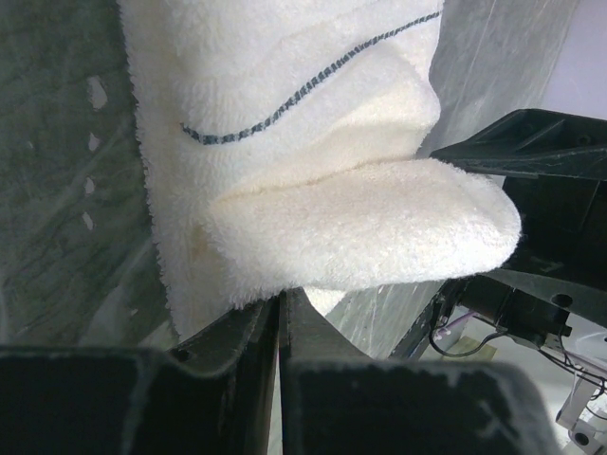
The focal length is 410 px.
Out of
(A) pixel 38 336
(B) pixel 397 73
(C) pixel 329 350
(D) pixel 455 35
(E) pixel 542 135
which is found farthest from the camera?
(D) pixel 455 35

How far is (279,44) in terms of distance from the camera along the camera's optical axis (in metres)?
0.119

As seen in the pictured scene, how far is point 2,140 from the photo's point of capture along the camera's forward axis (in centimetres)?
7.7

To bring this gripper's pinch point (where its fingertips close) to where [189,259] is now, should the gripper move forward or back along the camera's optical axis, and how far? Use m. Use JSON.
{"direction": "back", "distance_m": 0.027}

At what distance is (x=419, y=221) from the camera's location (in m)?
0.157

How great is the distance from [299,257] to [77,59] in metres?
0.077

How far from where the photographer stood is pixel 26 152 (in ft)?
0.268

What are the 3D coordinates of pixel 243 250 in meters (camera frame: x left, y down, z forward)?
(0.018, 0.007, 0.119)

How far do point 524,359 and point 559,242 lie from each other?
804mm

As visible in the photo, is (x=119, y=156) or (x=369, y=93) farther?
(x=369, y=93)

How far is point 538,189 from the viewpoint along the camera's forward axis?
226 mm

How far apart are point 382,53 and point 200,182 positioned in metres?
0.091

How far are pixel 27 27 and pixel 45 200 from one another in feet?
0.114

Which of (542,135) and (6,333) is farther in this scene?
(542,135)

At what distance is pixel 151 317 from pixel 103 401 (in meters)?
0.104

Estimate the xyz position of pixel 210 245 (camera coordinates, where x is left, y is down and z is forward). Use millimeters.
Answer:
(27, 5, 120)

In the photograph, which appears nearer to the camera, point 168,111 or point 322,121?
point 168,111

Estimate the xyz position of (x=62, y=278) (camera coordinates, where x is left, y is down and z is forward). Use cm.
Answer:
(5.9, 1.2, 9.9)

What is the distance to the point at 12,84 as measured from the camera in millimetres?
75

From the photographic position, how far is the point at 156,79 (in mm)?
97

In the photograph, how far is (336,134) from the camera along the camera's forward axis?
15.2 cm

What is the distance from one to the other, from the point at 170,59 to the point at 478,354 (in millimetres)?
816

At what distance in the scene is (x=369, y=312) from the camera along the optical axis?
317mm

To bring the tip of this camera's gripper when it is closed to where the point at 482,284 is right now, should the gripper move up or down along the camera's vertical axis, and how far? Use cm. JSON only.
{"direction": "down", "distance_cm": 6.1}

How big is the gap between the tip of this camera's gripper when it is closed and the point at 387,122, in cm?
8.0

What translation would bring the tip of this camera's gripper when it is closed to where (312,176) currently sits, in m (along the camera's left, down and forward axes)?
(-0.013, -0.037, 0.005)

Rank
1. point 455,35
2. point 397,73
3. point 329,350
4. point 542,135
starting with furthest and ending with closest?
point 455,35, point 542,135, point 397,73, point 329,350
